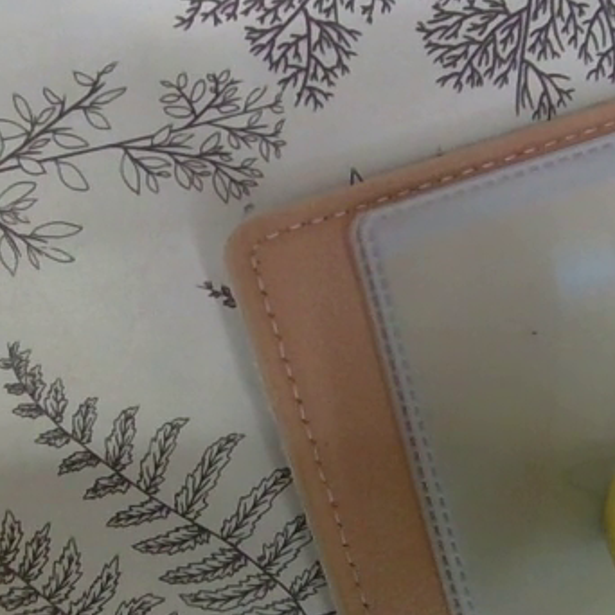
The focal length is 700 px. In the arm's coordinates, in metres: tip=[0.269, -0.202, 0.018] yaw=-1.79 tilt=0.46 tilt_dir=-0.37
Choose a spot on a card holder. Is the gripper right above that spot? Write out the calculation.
Card holder: at (335, 383)
Where the gripper would land: (254, 490)
Error right in the picture ≈ 0.012 m
Error up in the picture ≈ 0.015 m
Picture right, in the arm's axes = (cos(yaw), sin(yaw)) = (cos(-1.79), sin(-1.79)) = (-0.217, -0.976)
Picture up, in the arm's axes = (-sin(yaw), cos(yaw)) = (0.976, -0.217)
Move = error right * picture right + error up * picture up = 0.012 * (-0.217, -0.976) + 0.015 * (0.976, -0.217) = (0.012, -0.015) m
New position = tip + move = (0.269, -0.202) + (0.012, -0.015) = (0.281, -0.217) m
Distance to move = sqrt(0.012^2 + (-0.015)^2) = 0.019 m
Lined up (within 0.02 m)? 0.019 < 0.02, so yes
